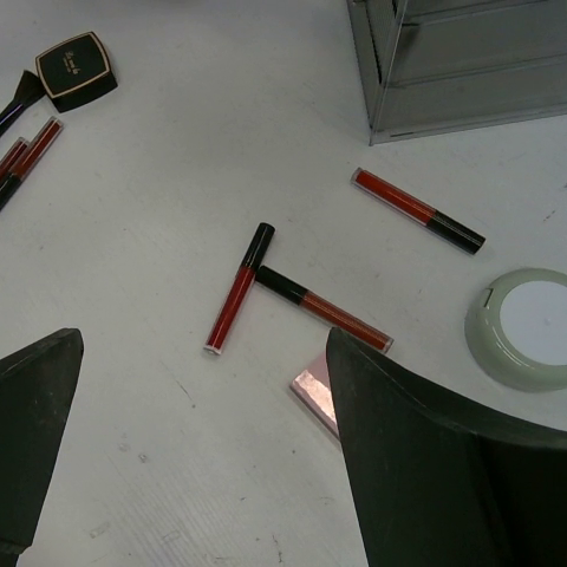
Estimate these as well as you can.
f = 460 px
TCP to the pink square compact seen at (317, 383) along tool axis: 0.063m
depth of the white round jar seen at (540, 325): 0.274m
